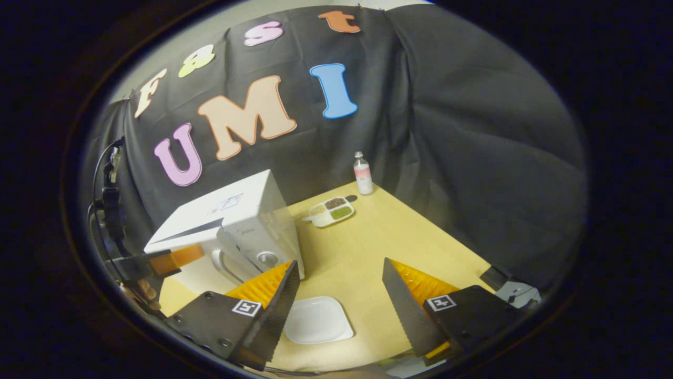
From the small bottle at (363,173), how far is the bare white plate at (318,319), in millimetres? Tell me briefly.
Answer:
I'd say 555 mm.
Relative to the camera, is the bare white plate at (318,319) farther off than the small bottle at (363,173)? Answer yes or no.
Answer:
No
How far does the surface at (424,186) lie from the point of view of this shot, in millimetres? Tell me briefly.
Answer:
Looks like 881 mm.
I need to know which of the surface at (415,215) and the surface at (243,186) is farther from the camera. Tell me briefly.
Answer:
I think the surface at (415,215).
Using depth, how far is the surface at (424,186) from the surface at (427,138), in millimetres? Tell me briefly.
Answer:
315 mm or so.
What's the depth to the surface at (427,138), in millimetres? Tell me briefly.
Answer:
It's roughly 727 mm from the lens.
How far into the scene is the surface at (425,156), counting from the camera, in millimetres? Tell me briefly.
Answer:
Its depth is about 793 mm.
please estimate depth for the surface at (437,295)
In millimetres, please. Tell me briefly.
Answer:
It's roughly 71 mm from the lens.
